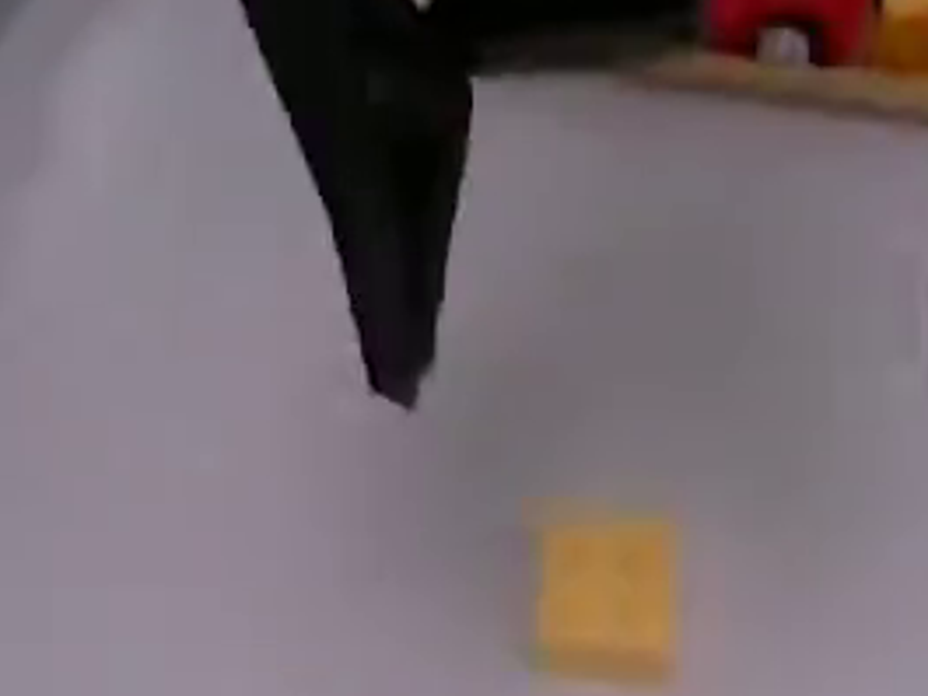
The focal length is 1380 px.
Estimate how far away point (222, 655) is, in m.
0.341
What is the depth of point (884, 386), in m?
0.392
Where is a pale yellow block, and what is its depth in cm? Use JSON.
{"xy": [611, 564], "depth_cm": 33.5}
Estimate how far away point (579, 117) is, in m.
0.465
